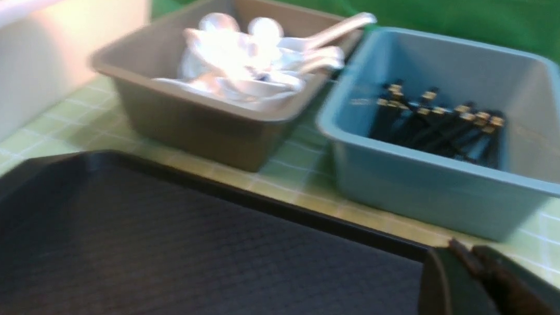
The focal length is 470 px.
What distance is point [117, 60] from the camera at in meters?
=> 0.516 m
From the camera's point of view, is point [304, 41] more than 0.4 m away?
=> yes
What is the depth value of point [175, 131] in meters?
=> 0.510 m
